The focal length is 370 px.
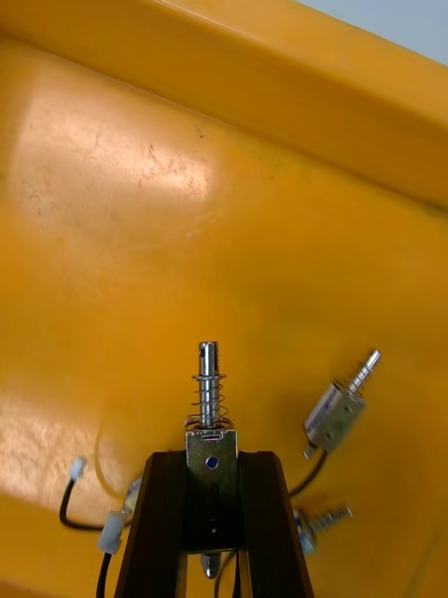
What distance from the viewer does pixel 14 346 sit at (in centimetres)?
18.4

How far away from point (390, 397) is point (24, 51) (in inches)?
9.64

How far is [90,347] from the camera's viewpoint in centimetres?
18.4

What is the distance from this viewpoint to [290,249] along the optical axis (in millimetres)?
179

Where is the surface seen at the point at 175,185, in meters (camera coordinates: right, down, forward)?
(-0.019, -0.050, 0.175)

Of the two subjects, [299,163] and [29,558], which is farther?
[29,558]

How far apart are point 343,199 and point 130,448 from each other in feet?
0.55

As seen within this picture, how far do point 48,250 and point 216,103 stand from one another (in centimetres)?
10.4

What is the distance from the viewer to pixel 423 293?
182mm

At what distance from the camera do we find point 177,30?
11.2 cm

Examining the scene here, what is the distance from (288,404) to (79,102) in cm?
17.9

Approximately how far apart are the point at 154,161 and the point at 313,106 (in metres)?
0.08

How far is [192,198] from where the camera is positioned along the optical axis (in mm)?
176

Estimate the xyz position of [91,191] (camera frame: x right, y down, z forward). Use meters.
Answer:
(-0.059, -0.047, 0.175)

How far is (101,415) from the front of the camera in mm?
189

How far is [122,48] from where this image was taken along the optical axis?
13.8cm

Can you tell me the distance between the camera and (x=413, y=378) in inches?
7.38

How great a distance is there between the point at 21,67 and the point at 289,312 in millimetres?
171

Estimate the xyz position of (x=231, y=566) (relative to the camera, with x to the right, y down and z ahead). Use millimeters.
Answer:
(9, 154, 201)

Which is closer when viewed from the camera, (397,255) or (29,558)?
(397,255)
